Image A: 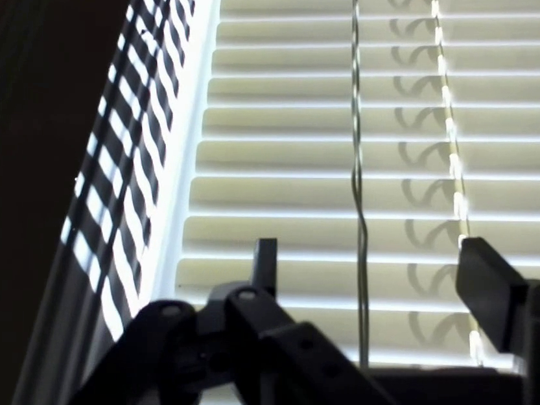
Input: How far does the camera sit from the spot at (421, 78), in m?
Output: about 0.257 m
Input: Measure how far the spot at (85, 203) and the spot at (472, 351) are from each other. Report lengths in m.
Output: about 0.171 m
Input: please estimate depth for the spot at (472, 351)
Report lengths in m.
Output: about 0.190 m
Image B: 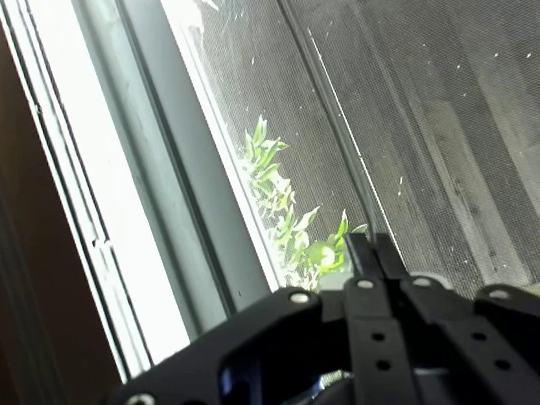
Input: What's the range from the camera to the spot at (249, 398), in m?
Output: about 0.102 m
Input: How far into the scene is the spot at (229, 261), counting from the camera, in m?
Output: about 0.315 m
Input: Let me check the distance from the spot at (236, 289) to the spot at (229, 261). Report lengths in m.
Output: about 0.019 m
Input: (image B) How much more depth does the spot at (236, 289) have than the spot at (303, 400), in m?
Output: about 0.196 m
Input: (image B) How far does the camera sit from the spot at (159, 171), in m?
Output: about 0.330 m
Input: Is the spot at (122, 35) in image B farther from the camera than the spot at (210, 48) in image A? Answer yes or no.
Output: yes
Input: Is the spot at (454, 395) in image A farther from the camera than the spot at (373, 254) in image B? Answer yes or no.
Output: no
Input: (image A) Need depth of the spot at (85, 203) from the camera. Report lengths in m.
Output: about 0.204 m
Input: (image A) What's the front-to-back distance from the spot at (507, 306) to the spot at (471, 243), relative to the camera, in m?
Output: about 0.026 m
